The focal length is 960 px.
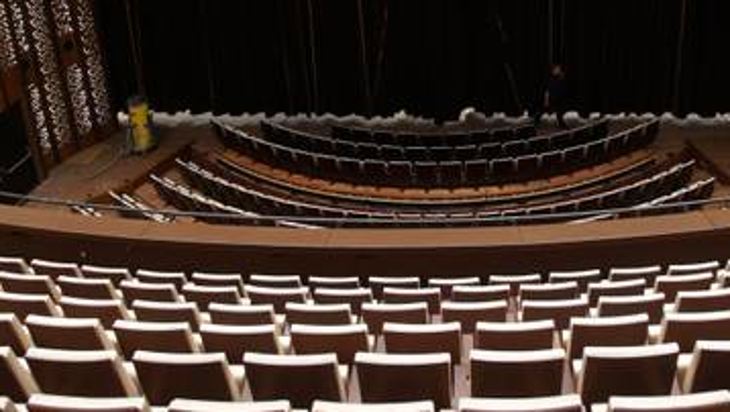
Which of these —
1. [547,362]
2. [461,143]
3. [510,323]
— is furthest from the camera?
[461,143]

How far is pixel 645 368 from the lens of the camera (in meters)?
3.40

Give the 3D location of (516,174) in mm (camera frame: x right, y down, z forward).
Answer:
(1799, -376, 11226)

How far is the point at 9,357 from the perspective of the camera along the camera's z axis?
139 inches

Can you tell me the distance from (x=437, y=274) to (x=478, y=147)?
5996mm

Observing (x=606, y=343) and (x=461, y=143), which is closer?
(x=606, y=343)

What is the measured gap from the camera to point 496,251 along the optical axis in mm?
5735

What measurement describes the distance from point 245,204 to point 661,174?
480cm

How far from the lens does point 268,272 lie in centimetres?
602

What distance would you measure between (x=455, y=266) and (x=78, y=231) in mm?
2332

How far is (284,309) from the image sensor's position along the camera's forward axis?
4986mm

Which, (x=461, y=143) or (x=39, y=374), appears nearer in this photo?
(x=39, y=374)

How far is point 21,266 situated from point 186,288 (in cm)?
113

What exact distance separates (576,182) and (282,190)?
3.46m

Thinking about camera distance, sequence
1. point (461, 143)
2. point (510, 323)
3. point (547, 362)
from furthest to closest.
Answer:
point (461, 143) → point (510, 323) → point (547, 362)

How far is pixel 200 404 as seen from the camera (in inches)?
114

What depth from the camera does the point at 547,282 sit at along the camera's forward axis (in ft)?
18.9

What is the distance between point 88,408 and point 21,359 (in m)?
1.15

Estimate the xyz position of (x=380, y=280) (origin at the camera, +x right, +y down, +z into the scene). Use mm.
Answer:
(102, 452, 5936)

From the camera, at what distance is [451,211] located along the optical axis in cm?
1039

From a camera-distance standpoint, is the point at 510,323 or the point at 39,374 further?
the point at 510,323

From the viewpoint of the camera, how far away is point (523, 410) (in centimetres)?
279

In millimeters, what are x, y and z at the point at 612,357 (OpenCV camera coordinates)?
(872, 531, 3363)
